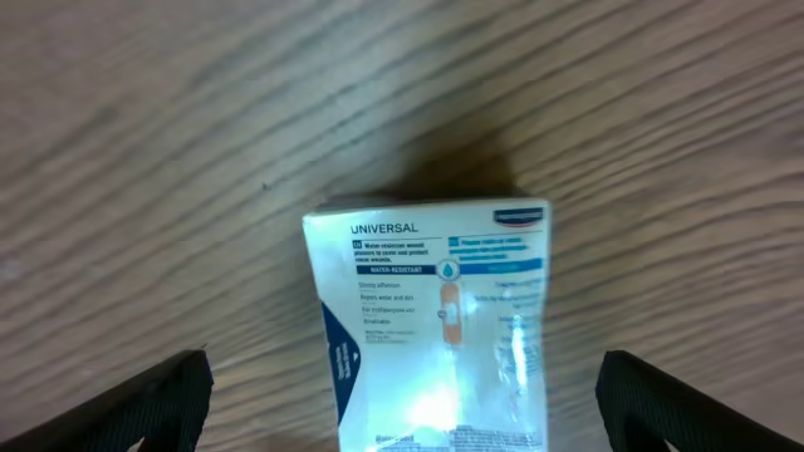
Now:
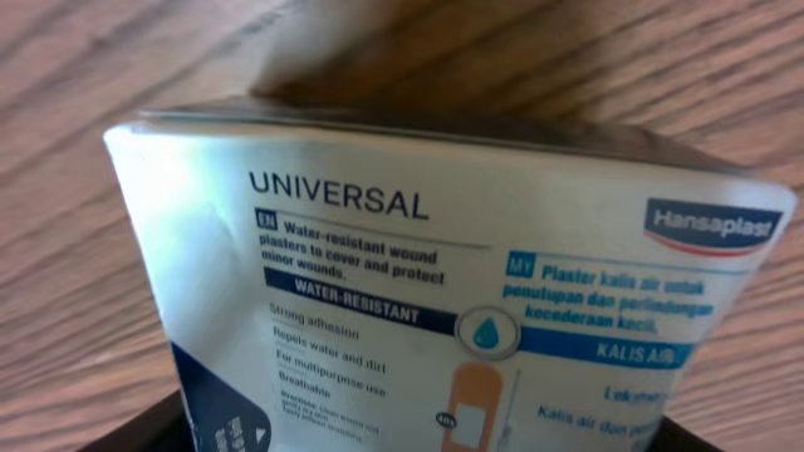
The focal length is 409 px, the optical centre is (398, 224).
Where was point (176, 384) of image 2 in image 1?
[269, 386]
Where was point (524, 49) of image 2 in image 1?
[470, 186]
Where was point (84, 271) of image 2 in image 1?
[230, 307]
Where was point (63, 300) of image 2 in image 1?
[213, 326]
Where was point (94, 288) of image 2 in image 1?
[233, 318]
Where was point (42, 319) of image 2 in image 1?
[198, 339]
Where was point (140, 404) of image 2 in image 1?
[243, 402]
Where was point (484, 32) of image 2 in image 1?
[450, 179]
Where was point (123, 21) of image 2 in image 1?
[279, 178]
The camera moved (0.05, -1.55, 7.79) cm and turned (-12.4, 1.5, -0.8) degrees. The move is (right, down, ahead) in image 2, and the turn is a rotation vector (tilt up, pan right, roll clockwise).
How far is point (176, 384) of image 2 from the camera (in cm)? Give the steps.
Match in image 1: (269, 386)
Lens distortion: small
With the camera's turn undone = (269, 386) rotated by (12.4, -1.5, 0.8) degrees = (263, 289)
Disparity in y = 289 - 384 = -95 px
Pixels from centre = 289 - 224 = 65 px
Depth = (focal length * move down - pixels from centre * move ahead) / disparity = (409 * (-1.55) - 65 * 7.79) / (-95) = (-633.95 - 506.35) / (-95) = -1140.3 / (-95) = 12.0 cm
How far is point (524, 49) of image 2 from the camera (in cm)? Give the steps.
Match in image 1: (470, 186)
Lens distortion: small
With the camera's turn undone = (470, 186) rotated by (12.4, -1.5, 0.8) degrees = (463, 95)
Disparity in x = 463 - 524 = -61 px
Pixels from centre = 463 - 398 = 65 px
Depth = (focal length * move right - pixels from centre * move ahead) / disparity = (409 * 0.05 - 65 * 7.79) / (-61) = (20.45 - 506.35) / (-61) = -485.9 / (-61) = 8.0 cm
